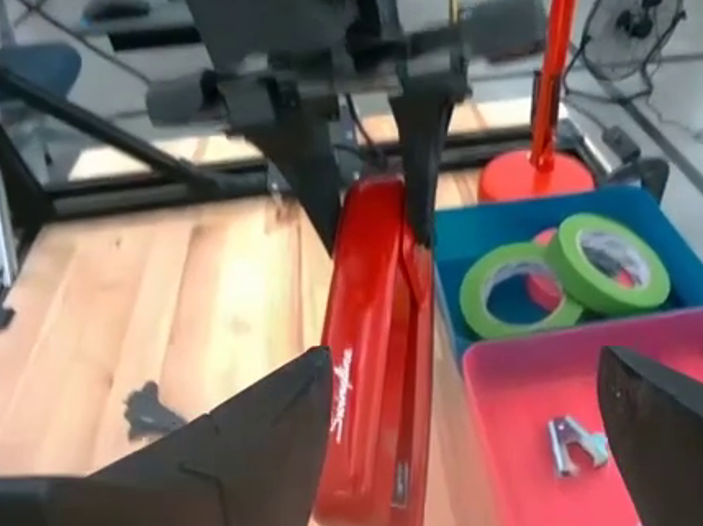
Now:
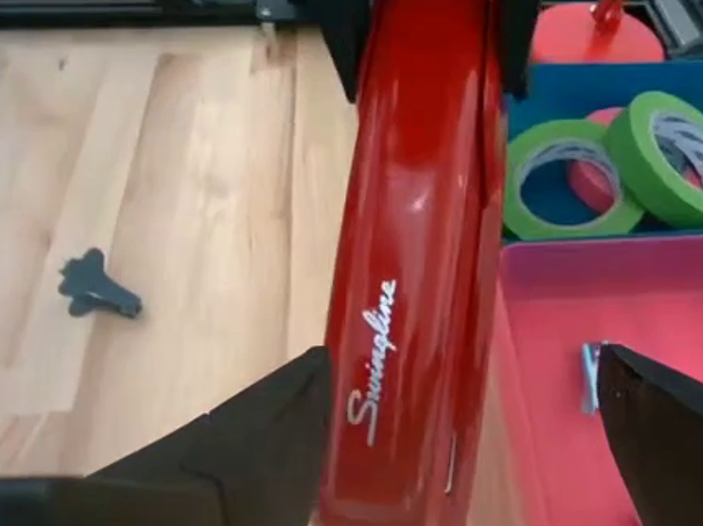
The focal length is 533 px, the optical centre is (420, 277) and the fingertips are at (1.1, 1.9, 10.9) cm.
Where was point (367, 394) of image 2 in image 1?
[336, 413]
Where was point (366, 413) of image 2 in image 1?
[335, 425]
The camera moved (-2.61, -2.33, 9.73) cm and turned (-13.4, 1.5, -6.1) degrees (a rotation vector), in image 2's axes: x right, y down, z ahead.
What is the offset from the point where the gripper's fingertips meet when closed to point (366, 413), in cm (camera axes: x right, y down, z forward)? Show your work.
Same point in image 1: (335, 425)
Lens distortion: small
With the camera's turn undone = (335, 425) rotated by (13.4, -1.5, 6.1) degrees = (315, 287)
Parallax in y = 287 - 413 = -126 px
Pixels from centre = 287 - 277 = 10 px
Depth = (focal length × move down - pixels from centre × move ahead) / parallax = (533 × (-2.33) - 10 × 9.73) / (-126) = (-1241.89 - 97.3) / (-126) = -1339.19 / (-126) = 10.6 cm
Right of the camera = (x - centre x) × depth / focal length = (366 - 420) × 10.6 / 533 = -1.1 cm
Down from the camera = (y - centre y) × depth / focal length = (413 - 277) × 10.6 / 533 = 2.7 cm
From the fingertips = (right, down, depth) - fingertips = (-1.1, 2.7, 10.6) - (1.1, 1.9, 10.9) = (-2.2, 0.8, -0.3) cm
Would closing now pinch that exact spot? maybe
